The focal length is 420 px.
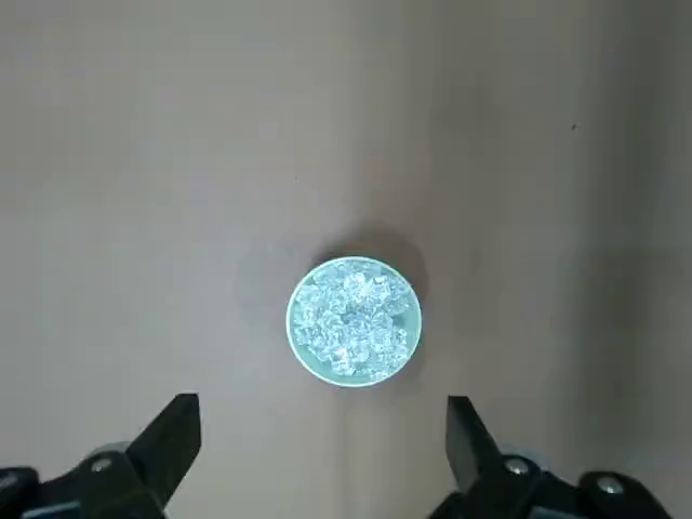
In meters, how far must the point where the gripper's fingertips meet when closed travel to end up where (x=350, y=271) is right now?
0.271

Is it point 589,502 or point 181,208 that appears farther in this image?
point 181,208

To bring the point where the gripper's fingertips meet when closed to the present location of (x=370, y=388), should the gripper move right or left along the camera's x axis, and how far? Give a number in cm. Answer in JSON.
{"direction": "right", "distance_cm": 3.4}

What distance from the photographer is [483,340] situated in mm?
474

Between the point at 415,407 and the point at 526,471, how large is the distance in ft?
1.350

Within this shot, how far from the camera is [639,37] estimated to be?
0.426m

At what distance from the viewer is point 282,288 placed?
46.5 centimetres

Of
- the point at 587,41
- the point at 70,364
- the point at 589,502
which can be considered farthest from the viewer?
the point at 70,364

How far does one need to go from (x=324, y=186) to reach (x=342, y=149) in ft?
0.139

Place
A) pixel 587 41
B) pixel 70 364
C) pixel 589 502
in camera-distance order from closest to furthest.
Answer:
pixel 589 502, pixel 587 41, pixel 70 364

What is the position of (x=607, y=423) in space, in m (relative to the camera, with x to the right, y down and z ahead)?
(0.304, 0.186, 0.488)

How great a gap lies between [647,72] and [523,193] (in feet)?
0.566

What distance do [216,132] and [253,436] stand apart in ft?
1.131

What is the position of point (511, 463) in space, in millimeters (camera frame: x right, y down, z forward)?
(38, 46, 96)

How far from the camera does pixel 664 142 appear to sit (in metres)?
0.441

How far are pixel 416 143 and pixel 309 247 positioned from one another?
0.520 ft

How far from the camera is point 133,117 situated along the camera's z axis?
43.7 centimetres

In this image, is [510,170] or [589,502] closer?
[589,502]

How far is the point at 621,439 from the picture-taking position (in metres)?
0.491

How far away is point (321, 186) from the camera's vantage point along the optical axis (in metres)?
0.448

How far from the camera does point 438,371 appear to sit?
0.479 metres

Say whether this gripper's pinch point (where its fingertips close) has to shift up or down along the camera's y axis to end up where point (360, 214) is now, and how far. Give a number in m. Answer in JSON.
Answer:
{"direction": "up", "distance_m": 0.105}

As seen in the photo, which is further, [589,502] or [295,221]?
[295,221]

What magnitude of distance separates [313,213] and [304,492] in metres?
0.332

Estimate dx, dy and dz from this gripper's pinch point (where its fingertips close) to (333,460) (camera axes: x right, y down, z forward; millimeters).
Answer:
(-9, 180, 338)

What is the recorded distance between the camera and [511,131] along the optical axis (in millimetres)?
440

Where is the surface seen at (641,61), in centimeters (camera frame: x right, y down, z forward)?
(30.3, -21.1, 42.9)
